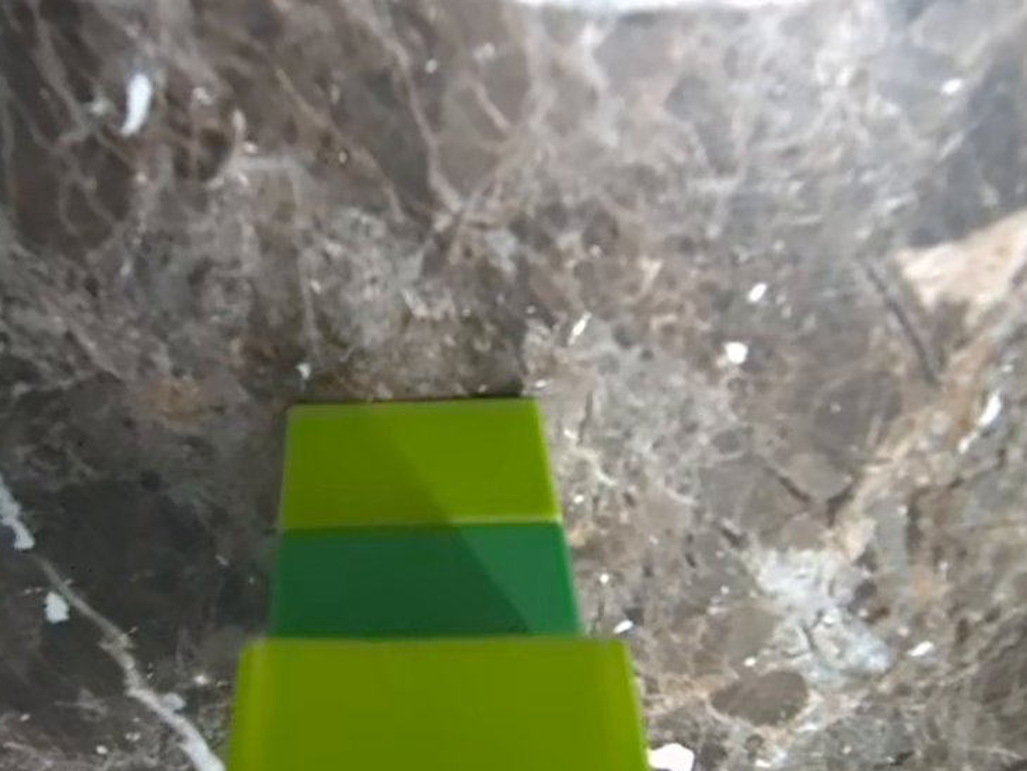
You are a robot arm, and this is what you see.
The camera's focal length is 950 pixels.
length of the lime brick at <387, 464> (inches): 1.2
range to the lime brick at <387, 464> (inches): 4.4
